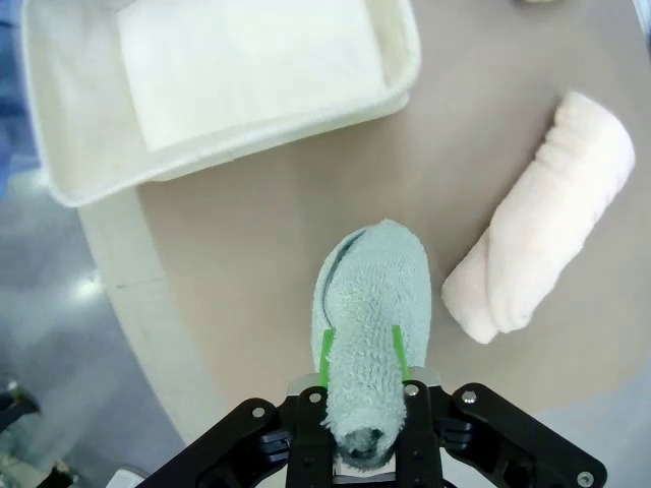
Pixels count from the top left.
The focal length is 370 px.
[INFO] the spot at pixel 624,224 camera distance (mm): 308
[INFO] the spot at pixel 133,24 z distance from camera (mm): 304
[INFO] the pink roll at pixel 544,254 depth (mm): 255
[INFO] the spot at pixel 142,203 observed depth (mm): 378
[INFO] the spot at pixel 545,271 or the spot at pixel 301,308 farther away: spot at pixel 301,308
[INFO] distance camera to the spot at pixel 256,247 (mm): 376
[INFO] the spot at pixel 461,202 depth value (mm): 332
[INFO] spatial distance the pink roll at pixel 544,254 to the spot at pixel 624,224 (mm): 167
